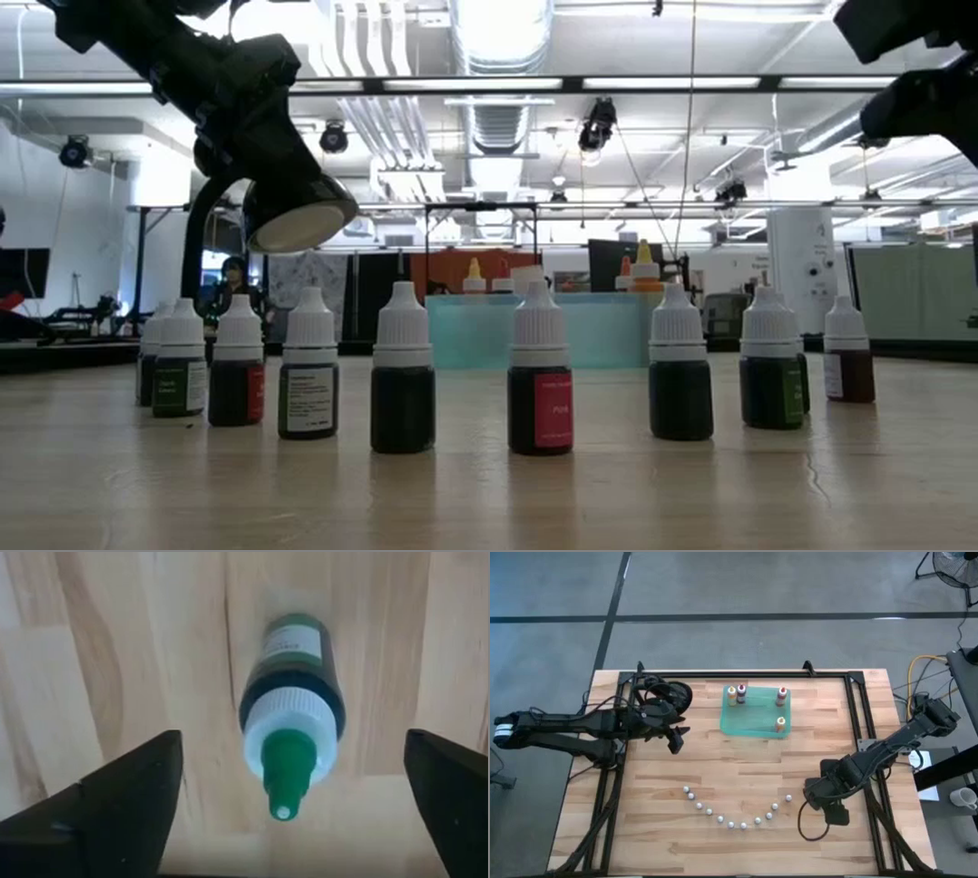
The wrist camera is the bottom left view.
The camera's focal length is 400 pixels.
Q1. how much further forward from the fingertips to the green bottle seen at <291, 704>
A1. 0.2 inches

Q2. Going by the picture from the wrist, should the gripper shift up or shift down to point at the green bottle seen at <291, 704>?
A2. up

